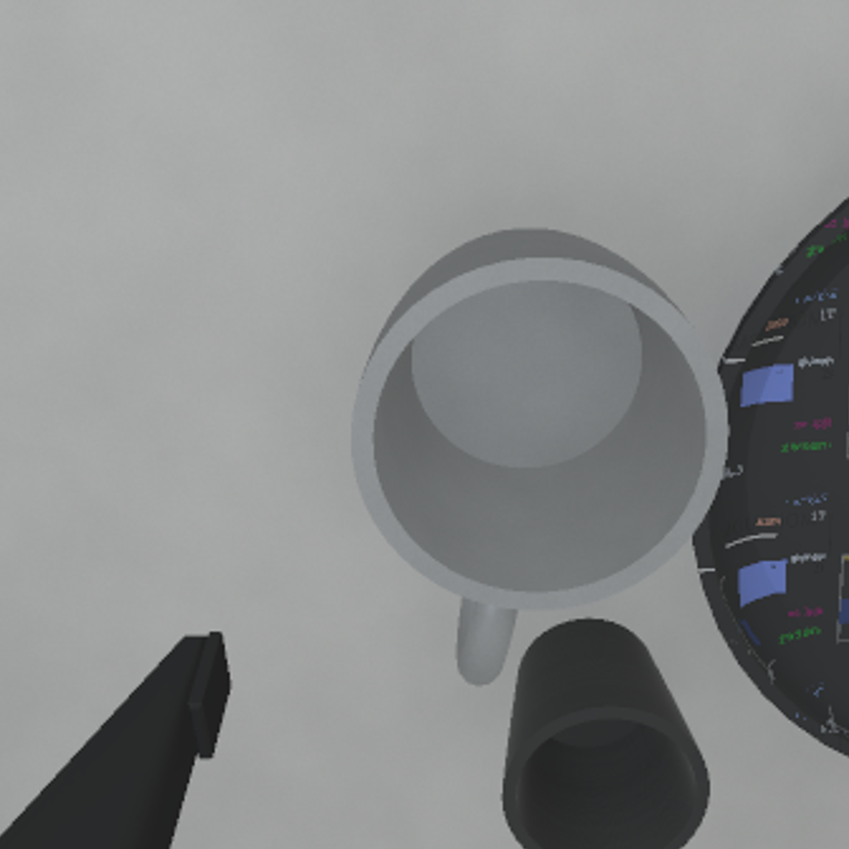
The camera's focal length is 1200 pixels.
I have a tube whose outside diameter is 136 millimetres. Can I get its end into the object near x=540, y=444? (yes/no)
No
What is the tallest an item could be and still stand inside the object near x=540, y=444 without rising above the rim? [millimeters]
56
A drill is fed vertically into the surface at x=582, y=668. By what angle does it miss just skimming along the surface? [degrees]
6
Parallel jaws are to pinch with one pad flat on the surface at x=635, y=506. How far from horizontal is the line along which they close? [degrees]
4
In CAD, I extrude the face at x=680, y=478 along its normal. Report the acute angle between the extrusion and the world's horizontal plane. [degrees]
2
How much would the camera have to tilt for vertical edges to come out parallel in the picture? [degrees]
70
